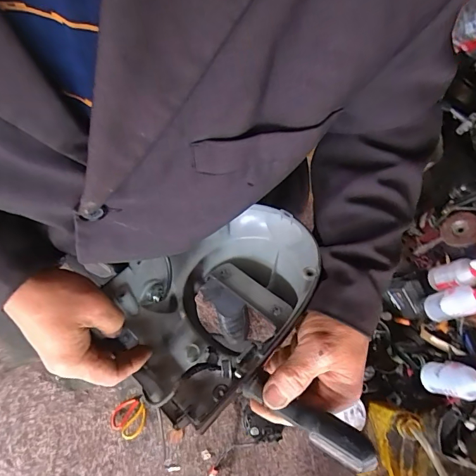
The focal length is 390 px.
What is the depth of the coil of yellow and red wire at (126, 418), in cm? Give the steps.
Edge pixels: (129, 398), (129, 440)
Physical size ≈ 12.9 cm
Size in the image = 440 - 398 = 42 px
Distance = focal length × physical size / size in the image = 390 × 12.9 / 42 = 119.8 cm
